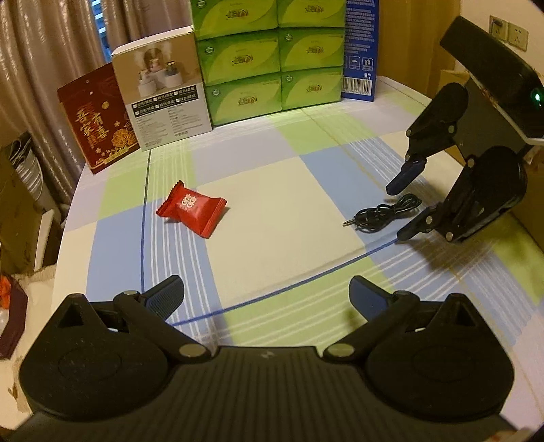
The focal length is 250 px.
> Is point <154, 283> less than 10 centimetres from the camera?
No.
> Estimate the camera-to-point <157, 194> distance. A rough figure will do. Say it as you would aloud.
Thirty centimetres.
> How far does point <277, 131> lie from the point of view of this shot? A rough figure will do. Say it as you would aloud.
Thirty-eight centimetres.
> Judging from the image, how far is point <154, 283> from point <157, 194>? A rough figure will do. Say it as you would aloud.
Thirteen centimetres.
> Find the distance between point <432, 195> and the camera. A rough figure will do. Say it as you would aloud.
Twenty-six centimetres.
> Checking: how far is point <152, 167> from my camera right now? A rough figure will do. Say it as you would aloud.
Thirty-five centimetres.
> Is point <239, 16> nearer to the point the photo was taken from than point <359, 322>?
No.
